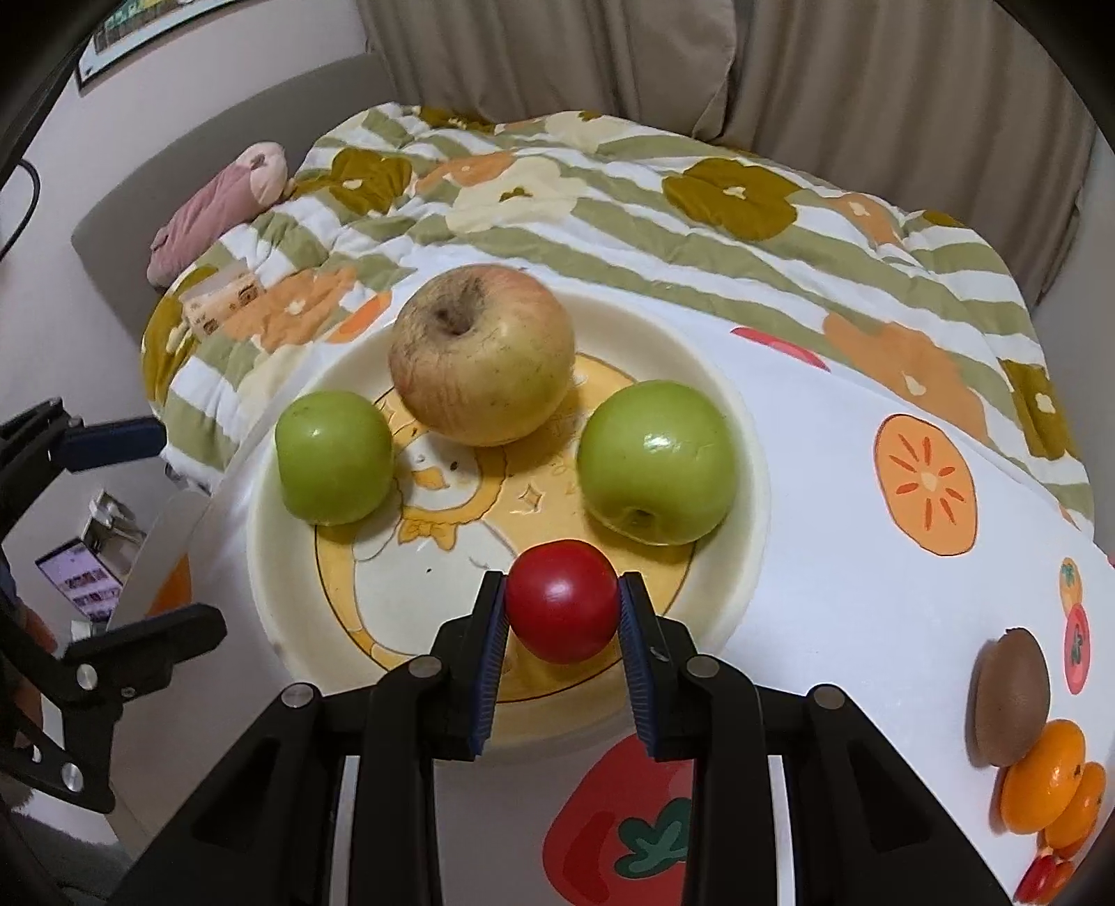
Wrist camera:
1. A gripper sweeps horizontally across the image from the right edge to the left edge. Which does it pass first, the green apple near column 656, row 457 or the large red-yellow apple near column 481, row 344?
the green apple
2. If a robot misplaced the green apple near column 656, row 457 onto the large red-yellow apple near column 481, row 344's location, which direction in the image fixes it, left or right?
right
